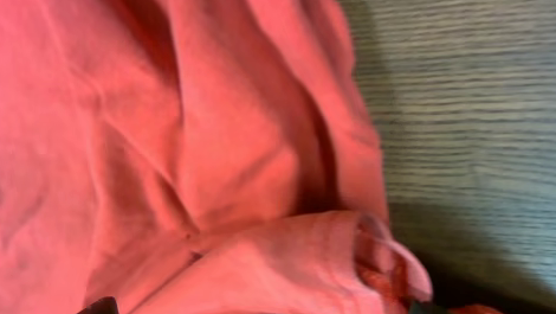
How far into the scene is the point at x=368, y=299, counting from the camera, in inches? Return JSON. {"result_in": 5.2}
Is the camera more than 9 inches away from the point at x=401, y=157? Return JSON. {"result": false}
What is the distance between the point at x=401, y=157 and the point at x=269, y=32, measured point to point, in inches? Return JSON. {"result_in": 2.7}
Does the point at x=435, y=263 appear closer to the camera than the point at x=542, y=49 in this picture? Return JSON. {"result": false}
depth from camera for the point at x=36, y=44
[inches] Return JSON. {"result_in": 7.0}
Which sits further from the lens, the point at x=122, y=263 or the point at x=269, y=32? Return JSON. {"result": "point at x=122, y=263"}
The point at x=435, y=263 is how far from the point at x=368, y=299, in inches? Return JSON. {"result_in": 1.9}
